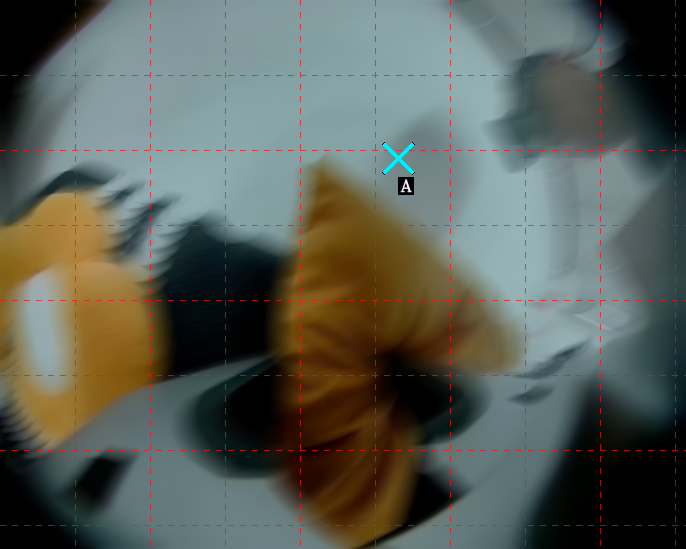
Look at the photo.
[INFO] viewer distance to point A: 0.206 metres
